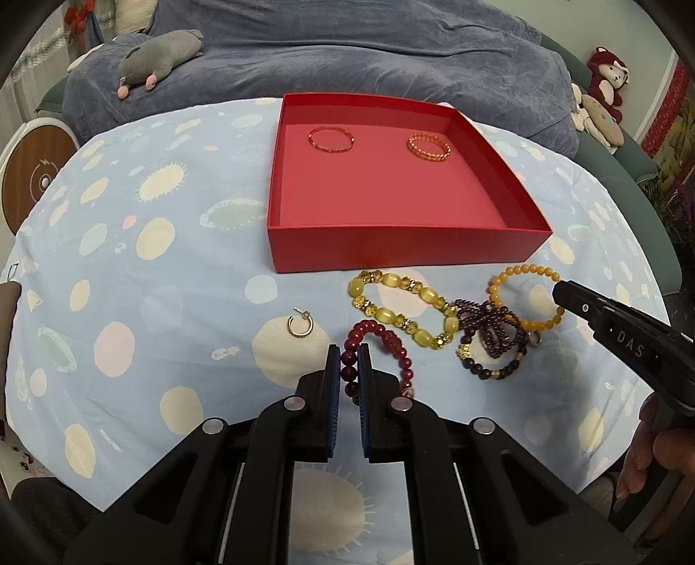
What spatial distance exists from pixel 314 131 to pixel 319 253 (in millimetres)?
210

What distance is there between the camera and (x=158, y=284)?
0.177m

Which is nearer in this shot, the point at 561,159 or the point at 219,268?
the point at 219,268

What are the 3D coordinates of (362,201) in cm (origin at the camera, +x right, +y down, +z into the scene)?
(1.4, -7.6, 24.3)

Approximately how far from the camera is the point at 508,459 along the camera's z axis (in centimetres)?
5.1

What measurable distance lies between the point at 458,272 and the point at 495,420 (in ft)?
0.410

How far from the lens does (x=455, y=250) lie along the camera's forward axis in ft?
0.648

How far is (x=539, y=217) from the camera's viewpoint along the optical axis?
0.667ft

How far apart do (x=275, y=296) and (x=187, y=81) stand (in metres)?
0.925

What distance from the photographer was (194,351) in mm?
157

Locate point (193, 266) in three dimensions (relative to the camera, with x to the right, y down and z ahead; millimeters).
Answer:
(-124, -13, 189)

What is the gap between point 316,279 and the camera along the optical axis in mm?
196

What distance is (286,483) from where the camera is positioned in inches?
2.03

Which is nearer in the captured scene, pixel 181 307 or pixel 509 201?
pixel 181 307

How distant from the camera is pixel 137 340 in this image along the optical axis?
6.00 inches

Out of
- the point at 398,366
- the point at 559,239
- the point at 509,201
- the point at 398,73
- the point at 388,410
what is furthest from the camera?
the point at 398,73

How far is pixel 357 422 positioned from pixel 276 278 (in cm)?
11.5
